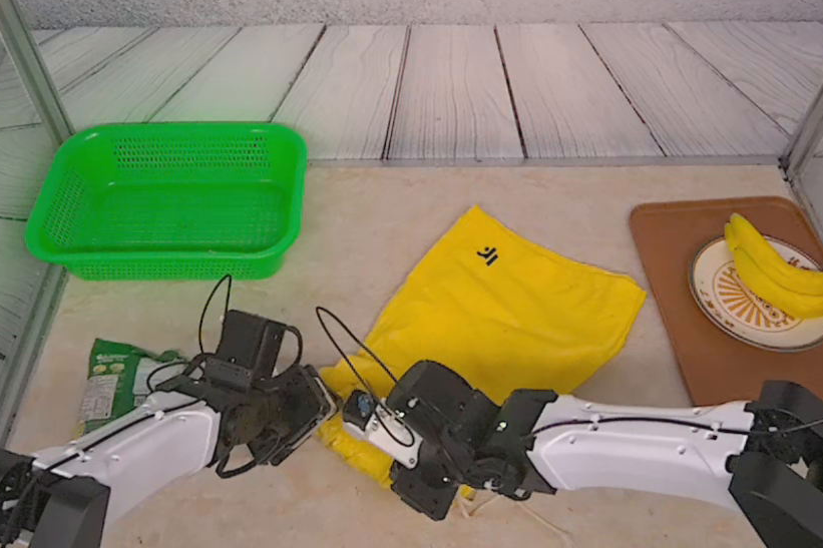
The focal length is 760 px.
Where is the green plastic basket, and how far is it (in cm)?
(112, 201), 118.0 cm
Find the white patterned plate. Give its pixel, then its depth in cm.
(720, 291), 105.8 cm
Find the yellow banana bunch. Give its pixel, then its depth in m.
(818, 295), 1.006 m
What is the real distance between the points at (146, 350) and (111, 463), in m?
0.512
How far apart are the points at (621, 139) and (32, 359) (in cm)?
94.5
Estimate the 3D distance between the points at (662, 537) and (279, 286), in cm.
58.5
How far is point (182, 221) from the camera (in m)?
1.150
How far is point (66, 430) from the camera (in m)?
0.936
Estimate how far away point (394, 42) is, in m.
1.100
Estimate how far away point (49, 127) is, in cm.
117.7
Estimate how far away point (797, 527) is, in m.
0.450
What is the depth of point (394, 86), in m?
1.159
